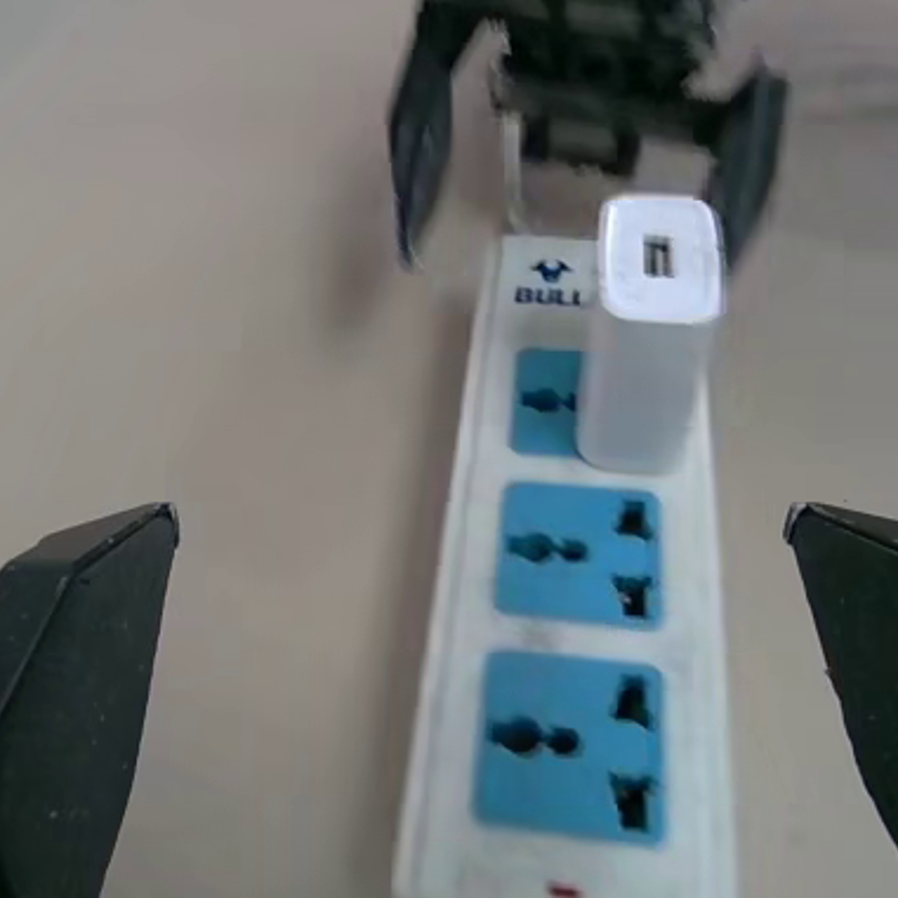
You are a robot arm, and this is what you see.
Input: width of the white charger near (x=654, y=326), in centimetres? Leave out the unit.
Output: 2.3
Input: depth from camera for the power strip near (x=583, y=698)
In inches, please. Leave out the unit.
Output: 7.0
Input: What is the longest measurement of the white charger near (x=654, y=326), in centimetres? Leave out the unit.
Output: 5.9
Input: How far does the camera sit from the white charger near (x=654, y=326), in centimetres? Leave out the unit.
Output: 17.6
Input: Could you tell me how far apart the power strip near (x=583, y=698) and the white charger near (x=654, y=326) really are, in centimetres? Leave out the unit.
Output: 7.2
